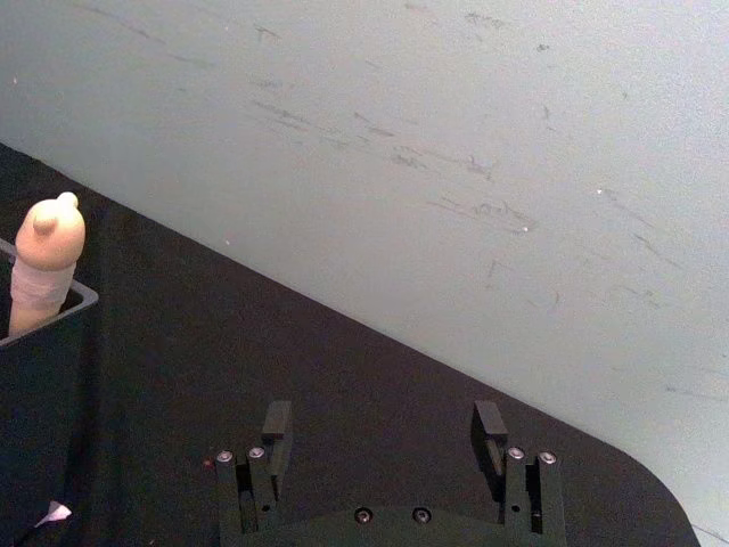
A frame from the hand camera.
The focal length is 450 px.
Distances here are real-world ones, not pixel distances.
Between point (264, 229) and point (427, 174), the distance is 17.4 centimetres.
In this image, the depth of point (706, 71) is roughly 30.7 centimetres.
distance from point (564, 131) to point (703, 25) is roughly 10.3 centimetres
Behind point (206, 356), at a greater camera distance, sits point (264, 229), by 12.0 centimetres.
